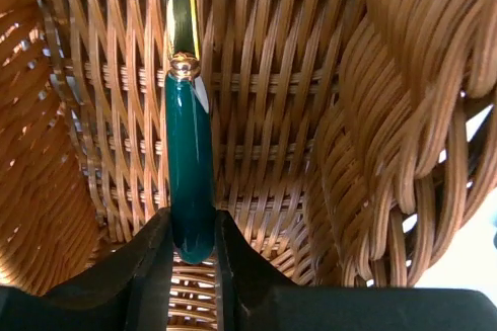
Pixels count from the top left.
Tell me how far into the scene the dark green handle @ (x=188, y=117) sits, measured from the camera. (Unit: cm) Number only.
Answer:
11.3
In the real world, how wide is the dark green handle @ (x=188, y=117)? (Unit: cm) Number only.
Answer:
1.3
